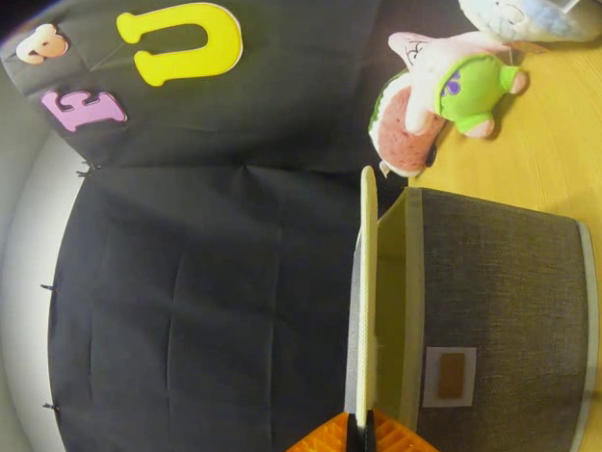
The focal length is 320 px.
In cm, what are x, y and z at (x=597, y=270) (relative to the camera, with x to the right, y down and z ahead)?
(23.5, 2.7, 17.0)

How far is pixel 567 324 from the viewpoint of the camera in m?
0.15

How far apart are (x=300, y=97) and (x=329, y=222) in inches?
20.47

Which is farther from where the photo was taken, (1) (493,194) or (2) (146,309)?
(2) (146,309)

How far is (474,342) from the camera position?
0.14 meters

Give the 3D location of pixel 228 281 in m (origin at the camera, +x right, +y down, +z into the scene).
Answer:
(-0.246, 0.203, 1.027)

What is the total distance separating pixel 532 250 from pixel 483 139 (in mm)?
310

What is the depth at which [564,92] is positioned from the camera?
0.22m

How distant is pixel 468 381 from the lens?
13.6 cm

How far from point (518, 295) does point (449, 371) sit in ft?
0.24

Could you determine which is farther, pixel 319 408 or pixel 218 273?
pixel 218 273

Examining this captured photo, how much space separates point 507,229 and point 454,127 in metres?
0.42

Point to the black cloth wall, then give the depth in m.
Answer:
[202,311], 0.985 m

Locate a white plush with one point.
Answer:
(523, 13)

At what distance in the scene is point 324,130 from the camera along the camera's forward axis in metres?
0.87

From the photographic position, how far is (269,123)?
882 millimetres

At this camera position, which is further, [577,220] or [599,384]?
[577,220]

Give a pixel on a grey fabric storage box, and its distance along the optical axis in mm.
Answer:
(499,332), 147 mm

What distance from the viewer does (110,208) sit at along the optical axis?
3.822 feet

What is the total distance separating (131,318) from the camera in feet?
3.21
